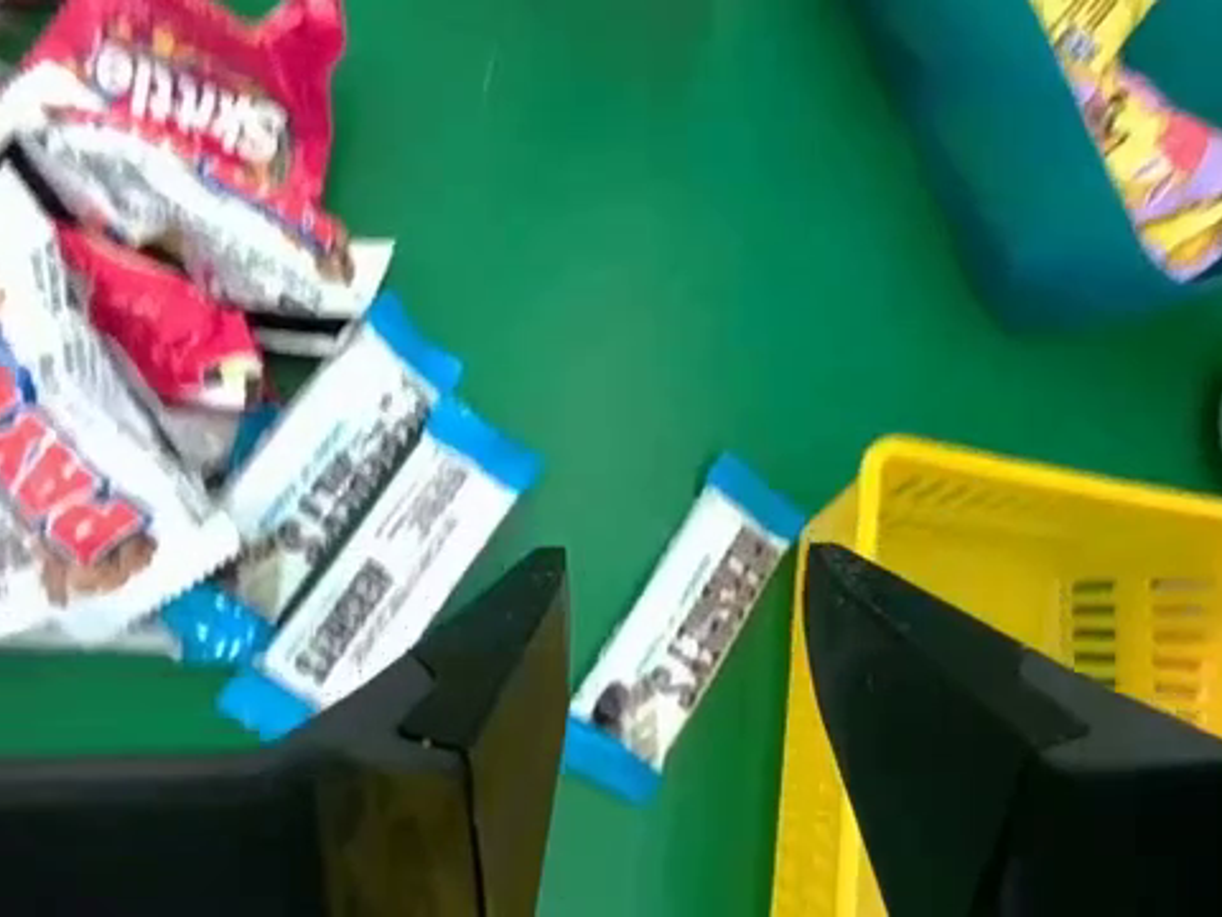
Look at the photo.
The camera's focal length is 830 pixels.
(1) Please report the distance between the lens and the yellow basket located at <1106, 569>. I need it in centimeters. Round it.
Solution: 24
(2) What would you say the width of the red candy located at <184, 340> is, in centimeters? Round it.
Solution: 2
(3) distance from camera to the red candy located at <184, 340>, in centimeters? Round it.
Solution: 19
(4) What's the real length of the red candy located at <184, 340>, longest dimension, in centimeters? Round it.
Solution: 5
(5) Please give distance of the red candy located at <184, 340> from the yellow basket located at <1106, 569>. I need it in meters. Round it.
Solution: 0.26
